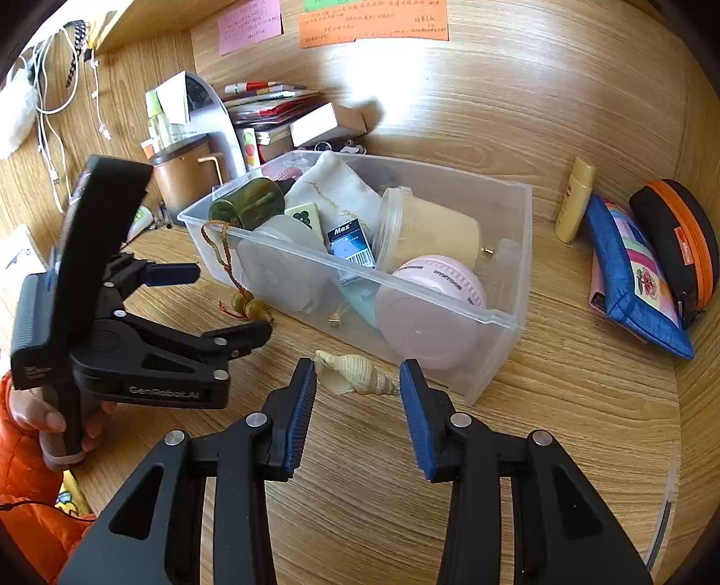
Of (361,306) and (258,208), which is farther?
(258,208)

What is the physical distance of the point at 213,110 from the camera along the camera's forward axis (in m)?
0.259

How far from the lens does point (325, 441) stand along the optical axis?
0.142 meters

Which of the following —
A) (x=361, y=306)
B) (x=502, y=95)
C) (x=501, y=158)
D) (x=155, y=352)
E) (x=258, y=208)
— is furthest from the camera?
(x=501, y=158)

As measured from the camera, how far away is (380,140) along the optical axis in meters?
0.337

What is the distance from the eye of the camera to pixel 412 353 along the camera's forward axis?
5.93 inches

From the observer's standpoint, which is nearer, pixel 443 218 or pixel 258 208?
pixel 443 218

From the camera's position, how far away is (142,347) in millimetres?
100

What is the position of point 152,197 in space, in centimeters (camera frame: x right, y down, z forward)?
(-37.9, -19.0, 39.1)

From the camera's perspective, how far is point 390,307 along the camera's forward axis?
130 millimetres

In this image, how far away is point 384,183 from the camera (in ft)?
0.834

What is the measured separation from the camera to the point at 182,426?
0.478 ft

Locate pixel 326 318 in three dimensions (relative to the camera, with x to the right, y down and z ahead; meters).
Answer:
(-0.018, 0.012, 0.178)

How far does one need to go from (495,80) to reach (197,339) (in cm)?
37.2

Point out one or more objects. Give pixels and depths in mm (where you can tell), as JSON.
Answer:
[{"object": "clear plastic bin", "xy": [518, 252]}, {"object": "cream spiral seashell", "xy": [356, 374], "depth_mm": 114}, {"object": "orange-trimmed case", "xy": [680, 243]}, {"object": "yellow tube", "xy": [574, 198], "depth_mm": 218}, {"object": "blue pouch", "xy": [630, 270]}, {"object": "pink round case", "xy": [428, 315], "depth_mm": 119}]

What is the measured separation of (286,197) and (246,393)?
157 mm

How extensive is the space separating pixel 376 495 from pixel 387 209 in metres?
0.162
